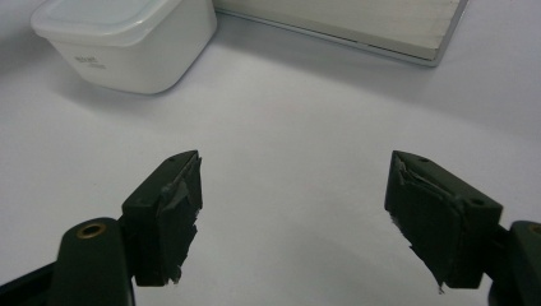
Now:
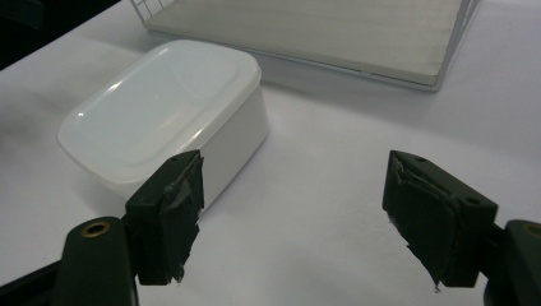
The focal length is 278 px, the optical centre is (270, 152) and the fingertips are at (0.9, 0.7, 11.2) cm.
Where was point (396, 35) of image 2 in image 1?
[395, 5]
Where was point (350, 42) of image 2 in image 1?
[345, 10]
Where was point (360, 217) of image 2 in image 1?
[355, 194]
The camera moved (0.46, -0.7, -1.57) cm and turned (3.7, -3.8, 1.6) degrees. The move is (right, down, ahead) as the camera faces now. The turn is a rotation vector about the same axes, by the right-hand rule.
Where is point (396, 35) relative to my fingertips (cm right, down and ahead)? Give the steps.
Match in image 1: (395, 5)
Lens distortion: small
Without the rotation = (395, 5) rotated by (-3.7, 3.8, -1.6) degrees = (409, 19)
Disparity in y = 19 − 35 = -16 px
Pixels from centre = 19 − 152 = -133 px
Depth = (focal length × move down − pixels from centre × move ahead) ÷ disparity = (278 × (-0.7) − (-133) × (-1.57)) ÷ (-16) = (-194.6 − 208.81) ÷ (-16) = -403.41 ÷ (-16) = 25.2 cm
Right of the camera ≈ 11.5 cm
Down from the camera ≈ -10.8 cm
Offset = (right, down, depth) − fingertips = (11.5, -10.8, 25.2) − (0.9, 0.7, 11.2) = (10.6, -11.5, 14.0) cm
Is that point where the fingertips would close? no
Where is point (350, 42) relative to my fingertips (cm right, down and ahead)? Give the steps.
Match in image 1: (345, 10)
Lens distortion: small
Without the rotation = (345, 10) rotated by (-3.7, 3.8, -1.6) degrees = (359, 27)
Disparity in y = 27 − 42 = -15 px
Pixels from centre = 27 − 152 = -125 px
Depth = (focal length × move down − pixels from centre × move ahead) ÷ disparity = (278 × (-0.7) − (-125) × (-1.57)) ÷ (-15) = (-194.6 − 196.25) ÷ (-15) = -390.85 ÷ (-15) = 26.1 cm
Right of the camera = (x − centre x) × depth ÷ focal length = (350 − 270) × 26.1 ÷ 278 = 7.5 cm
Down from the camera = (y − centre y) × depth ÷ focal length = (42 − 152) × 26.1 ÷ 278 = -10.3 cm
Offset = (right, down, depth) − fingertips = (7.5, -10.3, 26.1) − (0.9, 0.7, 11.2) = (6.6, -11.0, 14.9) cm
Is that point where the fingertips would close? no
